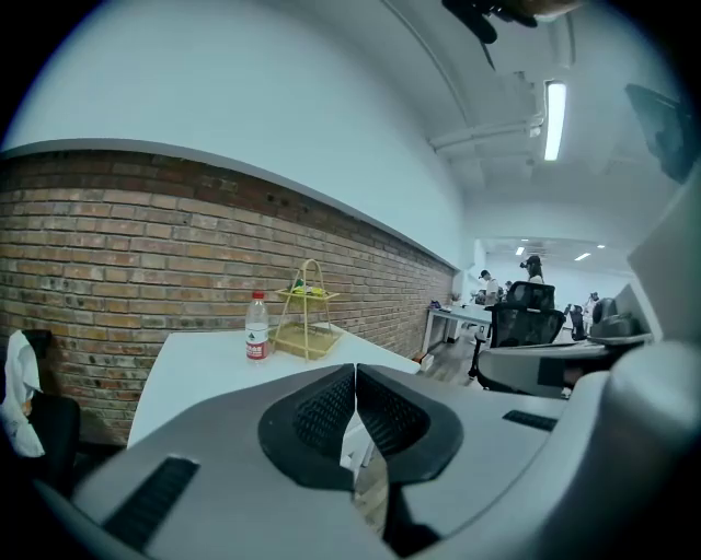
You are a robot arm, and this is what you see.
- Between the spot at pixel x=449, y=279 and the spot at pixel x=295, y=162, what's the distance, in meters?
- 2.885 m
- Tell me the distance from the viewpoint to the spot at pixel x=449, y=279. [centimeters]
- 267.9 cm
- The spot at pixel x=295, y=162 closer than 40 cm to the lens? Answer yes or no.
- No
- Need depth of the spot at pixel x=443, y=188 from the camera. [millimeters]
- 1816 mm
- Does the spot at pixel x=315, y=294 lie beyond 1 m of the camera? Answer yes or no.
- No
